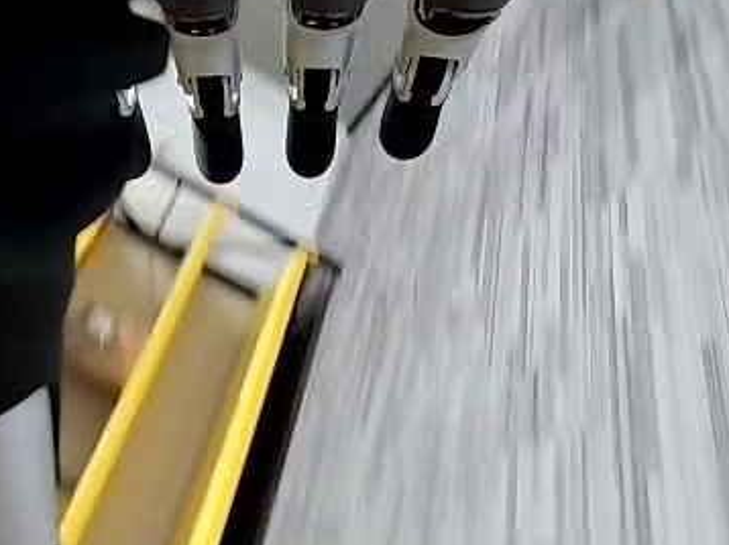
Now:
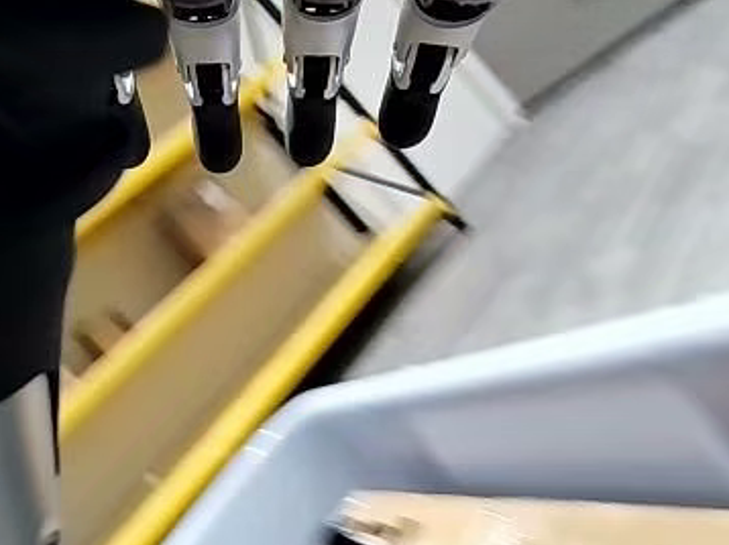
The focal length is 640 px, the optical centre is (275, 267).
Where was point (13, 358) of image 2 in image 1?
on the gripper
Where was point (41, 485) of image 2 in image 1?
on the gripper
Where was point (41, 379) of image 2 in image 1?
on the gripper
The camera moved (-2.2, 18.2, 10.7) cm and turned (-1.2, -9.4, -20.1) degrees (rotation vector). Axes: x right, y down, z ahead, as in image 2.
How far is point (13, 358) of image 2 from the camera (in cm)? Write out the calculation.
Same point in image 1: it moves with the camera, so can't triangulate
Estimated depth ~ 7.0 cm
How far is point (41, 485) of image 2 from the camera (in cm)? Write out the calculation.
Same point in image 1: it moves with the camera, so can't triangulate
Estimated depth ~ 8.3 cm
